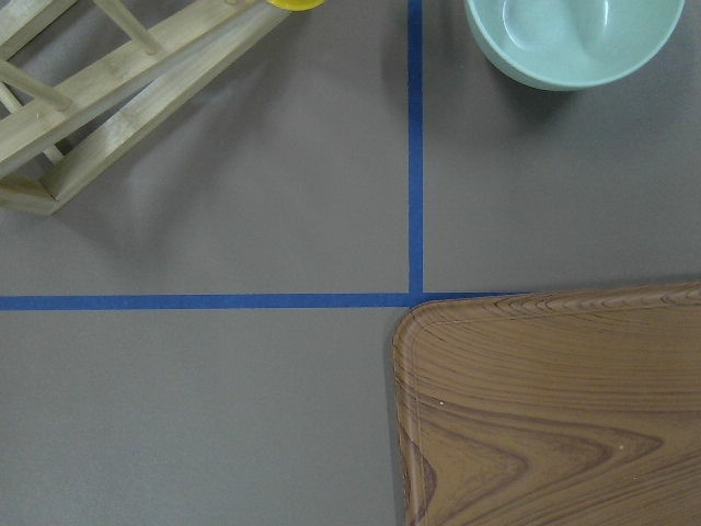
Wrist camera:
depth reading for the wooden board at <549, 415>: 0.359 m
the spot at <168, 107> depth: 0.352 m
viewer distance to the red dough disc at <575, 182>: not found
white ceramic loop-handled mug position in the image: no white ceramic loop-handled mug visible
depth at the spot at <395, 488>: 0.367 m
